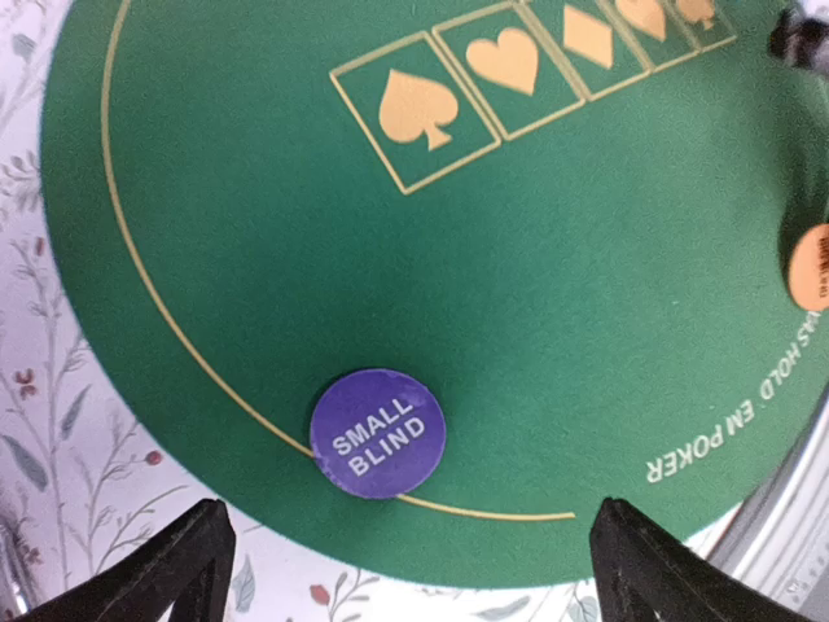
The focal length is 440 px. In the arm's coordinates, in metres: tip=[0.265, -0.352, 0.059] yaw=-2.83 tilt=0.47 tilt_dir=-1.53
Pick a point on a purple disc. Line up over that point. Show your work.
Purple disc: at (378, 426)
Spot straight below the gripper: (392, 456)
Gap right in the picture ≈ -0.004 m
Gap up in the picture ≈ 0.010 m
Picture right, in the arm's axes = (cos(yaw), sin(yaw)) = (cos(-2.83), sin(-2.83)) = (-0.952, -0.307)
Picture up, in the arm's axes = (-sin(yaw), cos(yaw)) = (0.307, -0.952)
Move = gap right × picture right + gap up × picture up = -0.004 × (-0.952, -0.307) + 0.010 × (0.307, -0.952) = (0.007, -0.008) m
New position = tip + move = (0.265, -0.352) + (0.007, -0.008) = (0.272, -0.360) m
Length of the move = √(0.007² + (-0.008)²) = 0.011 m
Already lined up (within 0.02 m)? 0.011 < 0.02, so yes
